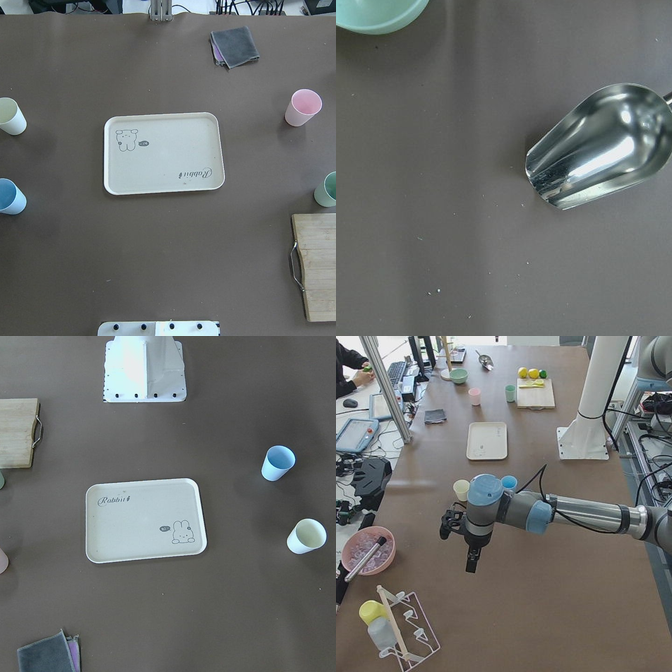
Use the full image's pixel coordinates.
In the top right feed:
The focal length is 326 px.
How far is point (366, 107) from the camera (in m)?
0.358
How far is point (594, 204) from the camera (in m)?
0.350
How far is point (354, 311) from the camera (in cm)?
36.4
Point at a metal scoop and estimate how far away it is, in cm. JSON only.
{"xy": [603, 149], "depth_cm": 32.1}
